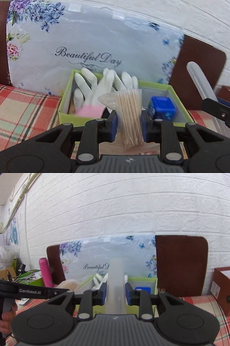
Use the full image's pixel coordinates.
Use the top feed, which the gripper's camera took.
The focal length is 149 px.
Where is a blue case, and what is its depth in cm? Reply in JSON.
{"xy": [162, 107], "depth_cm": 33.9}
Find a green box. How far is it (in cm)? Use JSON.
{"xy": [67, 91], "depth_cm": 29.4}
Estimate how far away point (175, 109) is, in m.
0.367
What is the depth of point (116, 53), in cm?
37.1
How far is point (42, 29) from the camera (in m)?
0.306
